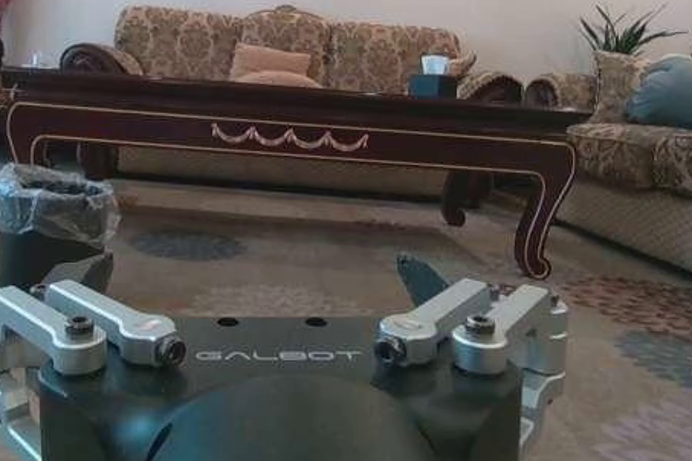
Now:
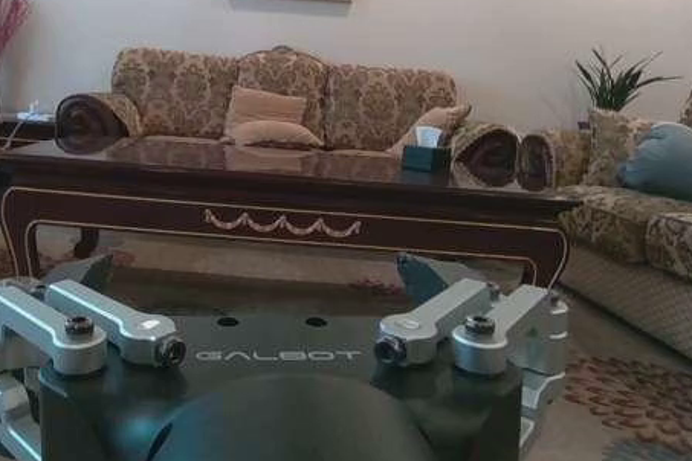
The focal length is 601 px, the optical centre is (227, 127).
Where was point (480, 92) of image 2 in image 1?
[484, 49]
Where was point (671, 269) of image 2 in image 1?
[679, 187]
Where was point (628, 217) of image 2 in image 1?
[636, 142]
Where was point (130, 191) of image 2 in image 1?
[137, 105]
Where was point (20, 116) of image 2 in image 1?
[24, 67]
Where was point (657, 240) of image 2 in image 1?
[666, 160]
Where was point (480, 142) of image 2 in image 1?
[484, 90]
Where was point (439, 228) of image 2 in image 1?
[447, 141]
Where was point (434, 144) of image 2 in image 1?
[440, 71]
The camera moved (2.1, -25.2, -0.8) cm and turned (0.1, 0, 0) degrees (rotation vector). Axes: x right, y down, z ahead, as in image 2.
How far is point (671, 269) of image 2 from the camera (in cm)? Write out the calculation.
Same point in image 1: (679, 187)
Lens distortion: too large to triangulate
Estimated depth ≈ 181.0 cm
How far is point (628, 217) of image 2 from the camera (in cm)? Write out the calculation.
Same point in image 1: (636, 142)
Lens distortion: small
Without the rotation = (636, 142) rotated by (-0.1, 0, 0) degrees = (636, 143)
Disparity in y = 143 − 217 = -74 px
Pixels from centre = 143 − 127 = 16 px
Depth = (focal length × move down − pixels from centre × move ahead) / disparity = (601 × (-25.2) − 16 × (-0.8)) / (-74) = (-15145.2 − (-12.8)) / (-74) = -15132.4 / (-74) = 204.5 cm
